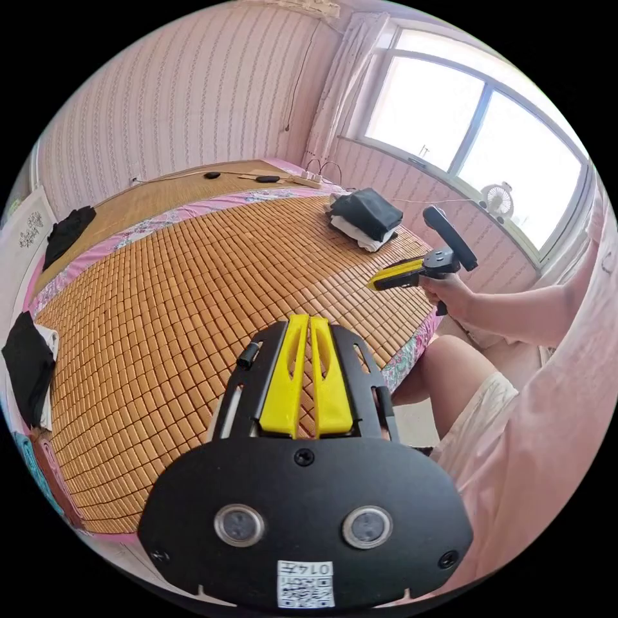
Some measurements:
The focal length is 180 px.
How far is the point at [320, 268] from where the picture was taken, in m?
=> 0.547 meters.
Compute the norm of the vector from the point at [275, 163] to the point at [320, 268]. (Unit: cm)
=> 143.1 centimeters.
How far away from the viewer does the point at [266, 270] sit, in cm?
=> 50.2 centimeters.
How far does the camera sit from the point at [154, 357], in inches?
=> 11.6 inches.
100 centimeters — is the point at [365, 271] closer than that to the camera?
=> Yes.
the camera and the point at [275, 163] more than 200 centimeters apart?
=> No.
